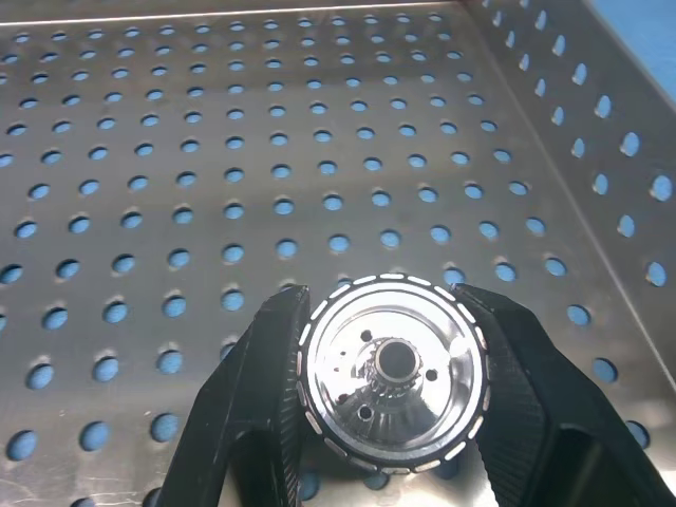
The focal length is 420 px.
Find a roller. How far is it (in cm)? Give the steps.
Pixel: (393, 372)
Edge pixels: (392, 273), (395, 472)
Apparent size = √((395 − 392)² + (472 − 273)²) = 199 px
Real size ≈ 4.0 cm
Depth = focal length × real size / apparent size = 420 × 4.0 / 199 = 8.4 cm
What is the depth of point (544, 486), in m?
0.064
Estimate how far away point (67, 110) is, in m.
0.170
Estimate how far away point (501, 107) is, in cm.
17.5
